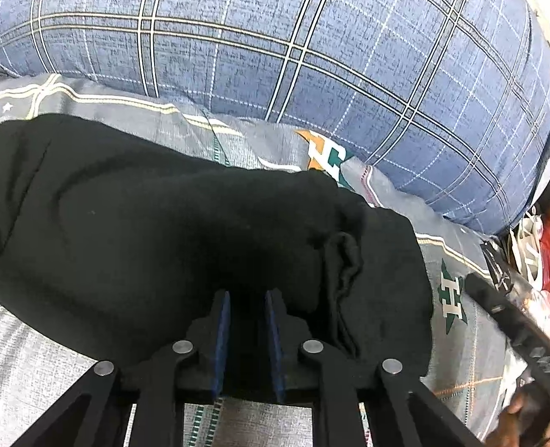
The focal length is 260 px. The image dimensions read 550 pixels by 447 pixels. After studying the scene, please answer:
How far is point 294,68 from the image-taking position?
23.6 centimetres

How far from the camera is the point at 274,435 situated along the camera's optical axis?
13.7 centimetres

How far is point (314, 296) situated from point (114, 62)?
306 millimetres

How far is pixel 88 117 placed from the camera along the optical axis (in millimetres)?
188

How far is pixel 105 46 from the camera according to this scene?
0.189 meters

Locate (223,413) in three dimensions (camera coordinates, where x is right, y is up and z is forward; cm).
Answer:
(-3.0, -12.2, 13.3)

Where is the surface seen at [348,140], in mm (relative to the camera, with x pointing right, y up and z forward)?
(95, 105, 312)

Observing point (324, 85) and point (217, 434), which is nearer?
point (217, 434)

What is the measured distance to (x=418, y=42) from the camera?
0.684 ft

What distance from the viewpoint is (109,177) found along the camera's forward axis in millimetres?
124

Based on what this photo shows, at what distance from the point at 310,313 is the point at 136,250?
0.327ft

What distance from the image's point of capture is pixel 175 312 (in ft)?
0.372

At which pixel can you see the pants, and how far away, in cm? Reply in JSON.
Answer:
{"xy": [183, 240], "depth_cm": 12.6}

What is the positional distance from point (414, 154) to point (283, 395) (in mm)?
350

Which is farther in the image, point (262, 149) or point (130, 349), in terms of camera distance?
point (262, 149)

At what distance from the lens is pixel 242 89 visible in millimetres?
258

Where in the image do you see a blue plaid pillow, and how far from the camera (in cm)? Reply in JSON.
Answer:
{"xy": [281, 57], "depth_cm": 22.6}

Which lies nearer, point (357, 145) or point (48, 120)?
point (48, 120)

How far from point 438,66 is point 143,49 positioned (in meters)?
0.336
